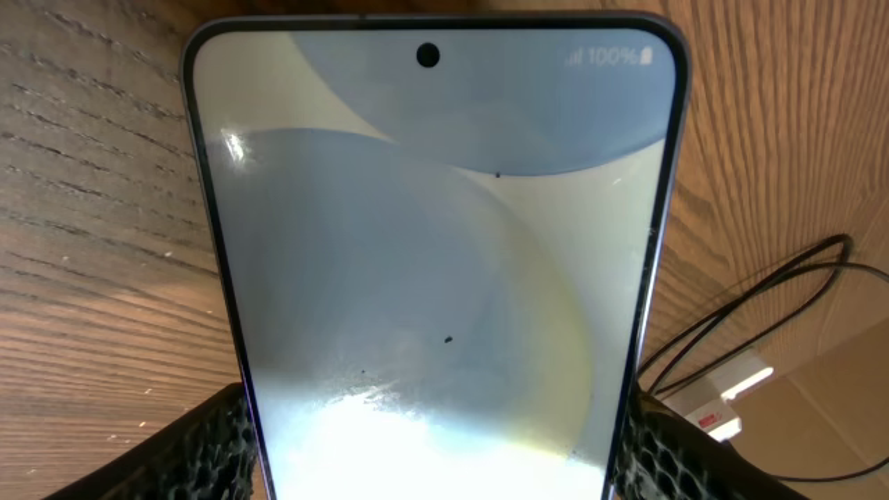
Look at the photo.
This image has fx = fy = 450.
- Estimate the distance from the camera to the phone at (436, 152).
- about 0.071 meters
